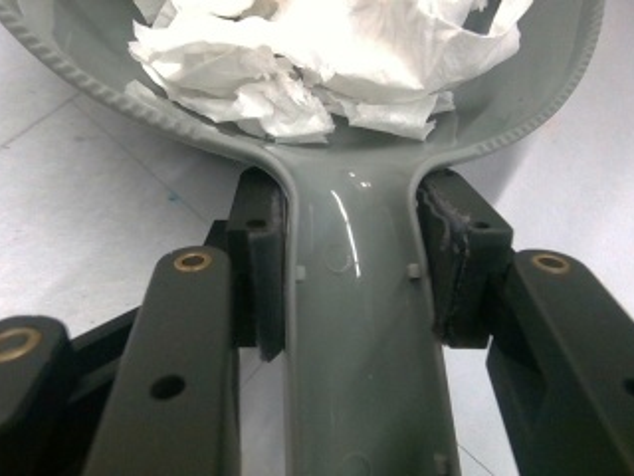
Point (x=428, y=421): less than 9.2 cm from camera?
Yes

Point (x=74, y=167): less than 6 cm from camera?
No

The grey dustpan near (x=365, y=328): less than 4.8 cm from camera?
No

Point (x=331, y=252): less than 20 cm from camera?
Yes

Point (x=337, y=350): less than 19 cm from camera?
Yes

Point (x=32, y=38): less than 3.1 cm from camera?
No

